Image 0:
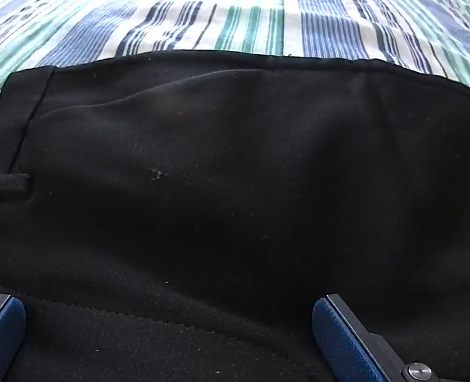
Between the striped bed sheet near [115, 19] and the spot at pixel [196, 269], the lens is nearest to the spot at pixel [196, 269].
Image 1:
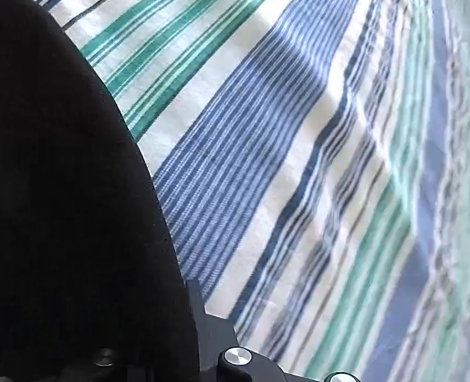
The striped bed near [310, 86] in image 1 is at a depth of 210 mm.
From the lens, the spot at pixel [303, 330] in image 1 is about 180 mm away.
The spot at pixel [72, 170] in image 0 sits 128 mm from the camera.
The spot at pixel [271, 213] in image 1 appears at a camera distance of 176 mm.
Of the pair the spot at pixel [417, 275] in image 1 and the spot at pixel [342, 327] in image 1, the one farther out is the spot at pixel [417, 275] in image 1.
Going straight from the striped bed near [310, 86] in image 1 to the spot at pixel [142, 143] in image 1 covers 121 mm.
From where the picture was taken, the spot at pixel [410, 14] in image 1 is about 378 mm away.
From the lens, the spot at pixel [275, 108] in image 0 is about 160 mm away.
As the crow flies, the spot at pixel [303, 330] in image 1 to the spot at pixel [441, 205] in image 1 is 246 mm.
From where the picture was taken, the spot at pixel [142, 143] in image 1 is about 143 mm away.
